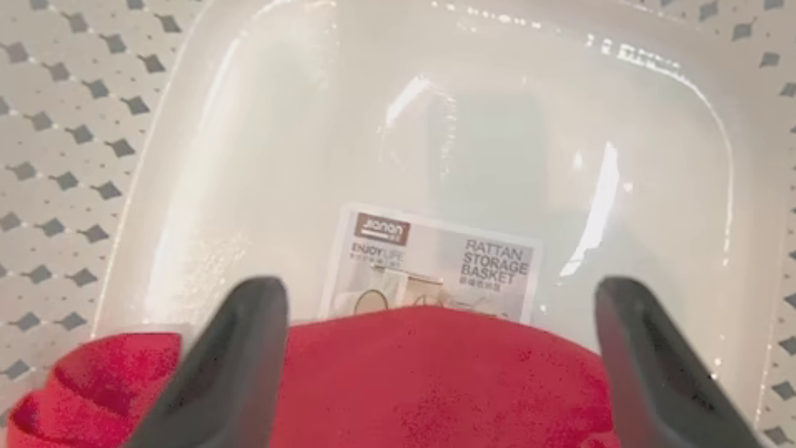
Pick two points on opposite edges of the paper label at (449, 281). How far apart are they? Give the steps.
Real size ≈ 5.7 cm
Opposite edges: (344, 258), (527, 298)
Size in the image = sqrt((527 - 344)^2 + (298 - 258)^2) = 187 px
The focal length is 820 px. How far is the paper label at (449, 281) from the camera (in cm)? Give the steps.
Depth = focal length * real size / size in the image = 820 * 5.7 / 187 = 25.0 cm
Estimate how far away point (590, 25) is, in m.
0.23
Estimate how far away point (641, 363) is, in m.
0.08
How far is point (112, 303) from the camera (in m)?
0.23
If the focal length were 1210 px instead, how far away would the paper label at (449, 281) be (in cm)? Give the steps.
Depth = focal length * real size / size in the image = 1210 * 5.7 / 187 = 36.9 cm
